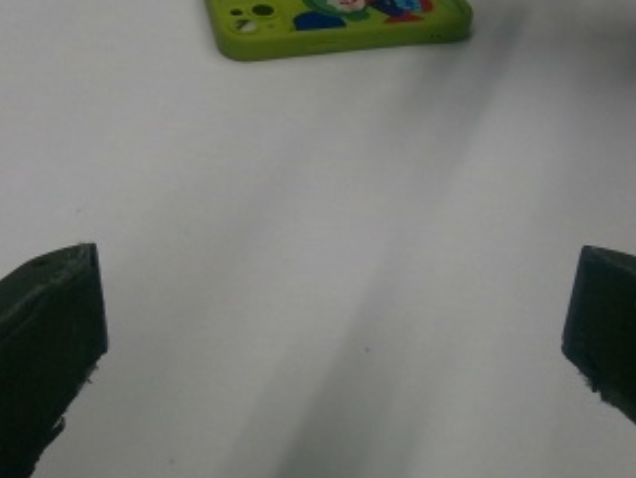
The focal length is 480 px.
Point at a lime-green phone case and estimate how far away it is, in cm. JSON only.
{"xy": [290, 12], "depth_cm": 26.8}
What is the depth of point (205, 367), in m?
0.16
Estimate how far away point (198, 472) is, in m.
0.14
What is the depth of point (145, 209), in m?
0.20
